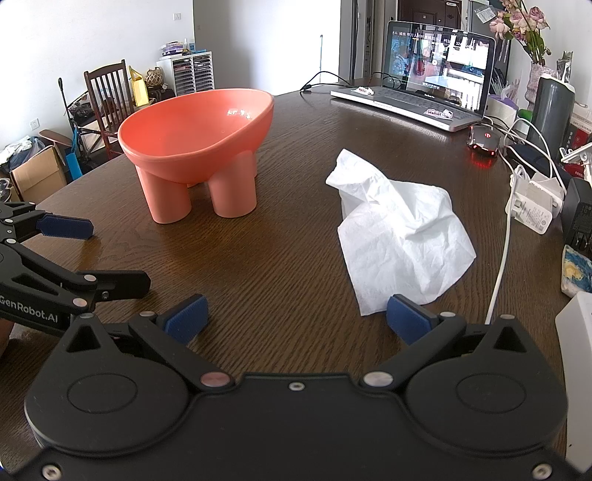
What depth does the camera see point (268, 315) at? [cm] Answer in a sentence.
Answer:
Its depth is about 15.4 centimetres.
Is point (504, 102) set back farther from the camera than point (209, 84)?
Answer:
no
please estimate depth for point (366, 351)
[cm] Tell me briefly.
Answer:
Estimated at 13.4 centimetres.
